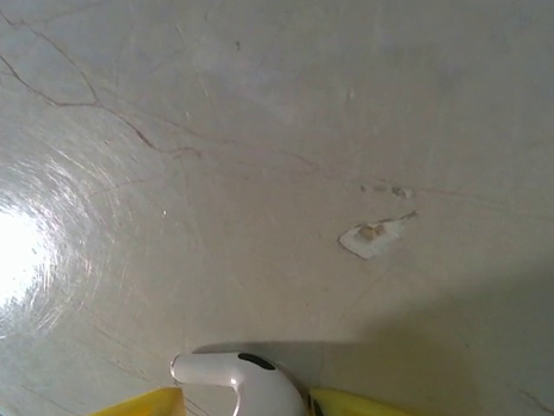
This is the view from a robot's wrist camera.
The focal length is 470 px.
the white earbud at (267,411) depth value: 8.3 centimetres
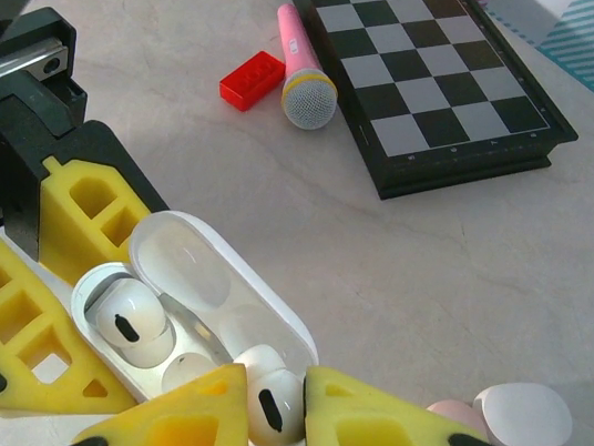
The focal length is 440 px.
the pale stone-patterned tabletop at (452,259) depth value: 37.4 centimetres
